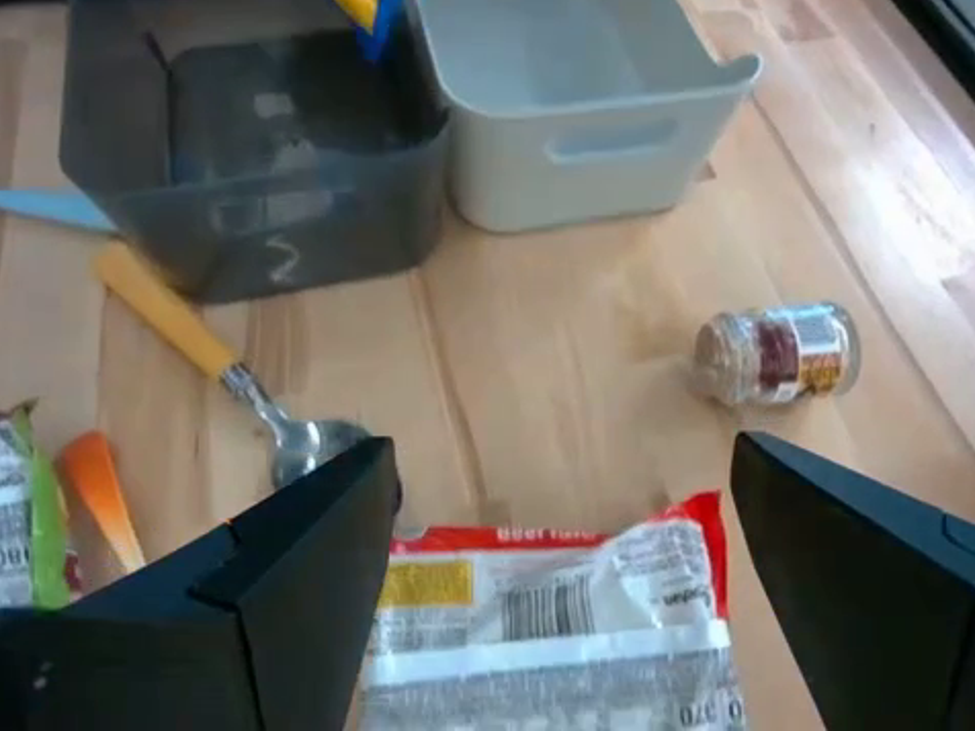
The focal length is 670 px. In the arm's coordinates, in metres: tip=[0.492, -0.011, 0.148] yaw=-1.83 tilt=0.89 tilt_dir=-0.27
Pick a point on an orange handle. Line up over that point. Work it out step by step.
Orange handle: pixel (121, 271)
Spot straight below the gripper: (543, 608)
Gap right in the picture ≈ -0.187 m
Gap up in the picture ≈ 0.145 m
Picture right, in the arm's axes = (cos(yaw), sin(yaw)) = (cos(-1.83), sin(-1.83)) = (-0.256, -0.967)
Picture up, in the arm's axes = (-sin(yaw), cos(yaw)) = (0.967, -0.256)
Move = gap right × picture right + gap up × picture up = -0.187 × (-0.256, -0.967) + 0.145 × (0.967, -0.256) = (0.188, 0.144) m
Goal = tip + move = (0.492, -0.011) + (0.188, 0.144) = (0.680, 0.133) m
Distance to move = √(0.188² + 0.144²) = 0.237 m
Lined up already (within 0.02 m)? 0.237 ≥ 0.02, so no
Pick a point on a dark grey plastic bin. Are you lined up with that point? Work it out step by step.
Dark grey plastic bin: pixel (255, 146)
Spot straight below the gripper: (543, 608)
Gap right in the picture ≈ -0.147 m
Gap up in the picture ≈ 0.229 m
Picture right, in the arm's axes = (cos(yaw), sin(yaw)) = (cos(-1.83), sin(-1.83)) = (-0.256, -0.967)
Picture up, in the arm's axes = (-sin(yaw), cos(yaw)) = (0.967, -0.256)
Move = gap right × picture right + gap up × picture up = -0.147 × (-0.256, -0.967) + 0.229 × (0.967, -0.256) = (0.259, 0.084) m
Goal = tip + move = (0.492, -0.011) + (0.259, 0.084) = (0.751, 0.073) m
Distance to move = √(0.259² + 0.084²) = 0.272 m
Lined up (within 0.02 m)? 0.272 ≥ 0.02, so no
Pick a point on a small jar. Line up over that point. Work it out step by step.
Small jar: pixel (777, 355)
Spot straight below the gripper: (543, 608)
Gap right in the picture ≈ 0.093 m
Gap up in the picture ≈ 0.097 m
Picture right, in the arm's axes = (cos(yaw), sin(yaw)) = (cos(-1.83), sin(-1.83)) = (-0.256, -0.967)
Picture up, in the arm's axes = (-sin(yaw), cos(yaw)) = (0.967, -0.256)
Move = gap right × picture right + gap up × picture up = 0.093 × (-0.256, -0.967) + 0.097 × (0.967, -0.256) = (0.070, -0.115) m
Goal = tip + move = (0.492, -0.011) + (0.070, -0.115) = (0.562, -0.126) m
Distance to move = √(0.070² + (-0.115)²) = 0.135 m
Lined up already (within 0.02 m)? 0.135 ≥ 0.02, so no
